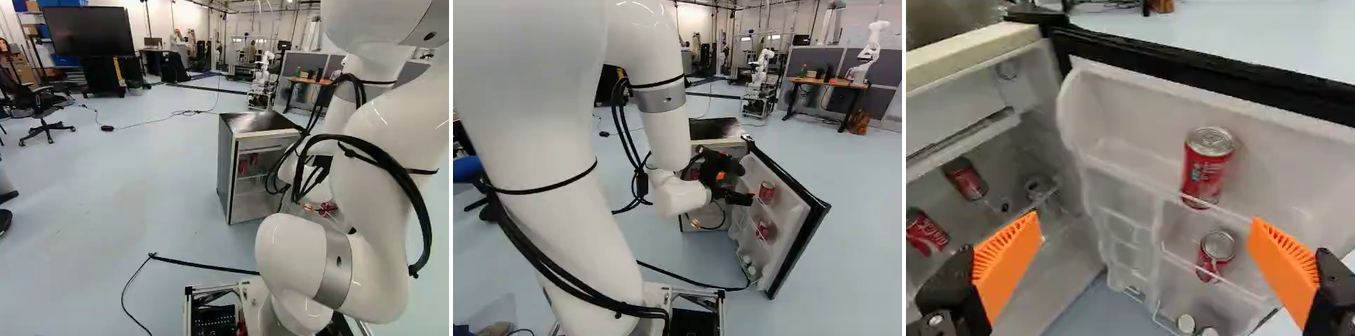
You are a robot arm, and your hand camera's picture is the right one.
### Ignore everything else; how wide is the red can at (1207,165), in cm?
4.8 cm

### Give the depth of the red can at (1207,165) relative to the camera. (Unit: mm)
303 mm

